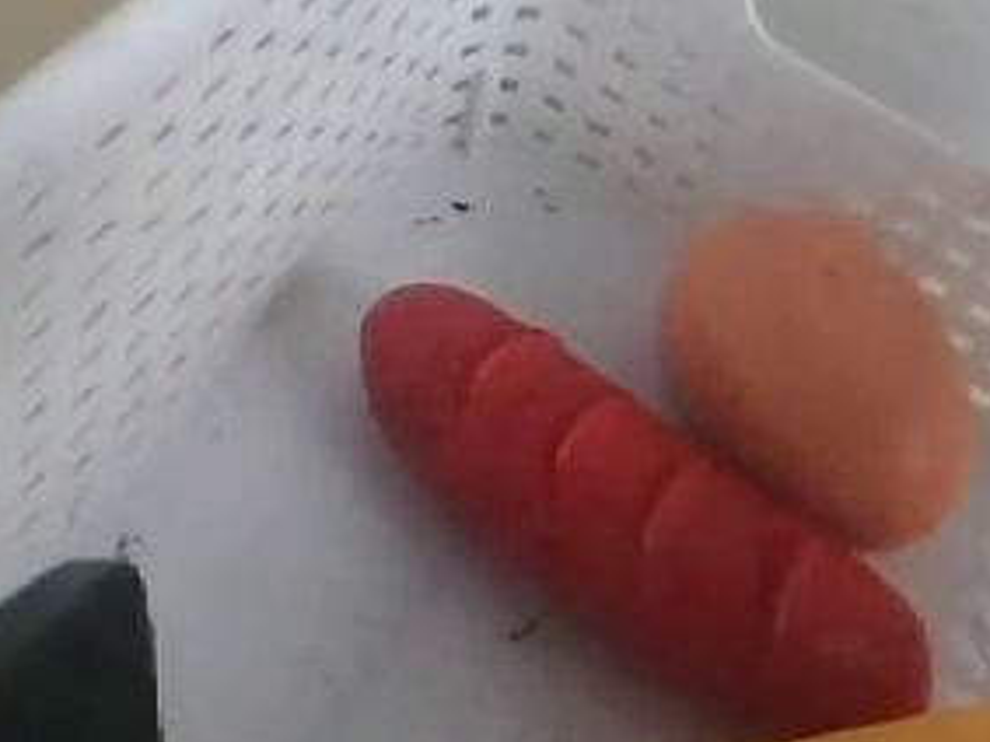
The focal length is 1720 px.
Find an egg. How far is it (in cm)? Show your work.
Location: (816, 372)
Edge pixels: (681, 260), (967, 467)
Apparent size = √((967 − 681)² + (467 − 260)²) = 353 px
Actual size ≈ 5.5 cm
Depth = focal length × actual size / apparent size = 1720 × 5.5 / 353 = 26.8 cm
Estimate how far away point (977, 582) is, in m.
0.277
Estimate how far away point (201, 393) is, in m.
0.252
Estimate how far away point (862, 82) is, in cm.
26.9
